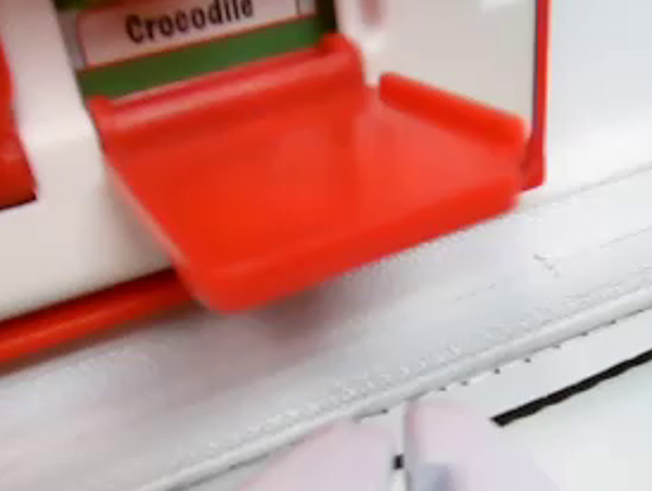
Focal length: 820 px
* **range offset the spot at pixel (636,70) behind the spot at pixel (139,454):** 0.020 m
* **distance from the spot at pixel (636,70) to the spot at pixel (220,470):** 0.070 m
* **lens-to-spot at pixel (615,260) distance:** 0.103 m
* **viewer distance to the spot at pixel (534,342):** 0.101 m
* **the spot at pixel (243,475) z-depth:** 0.091 m
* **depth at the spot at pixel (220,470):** 0.089 m
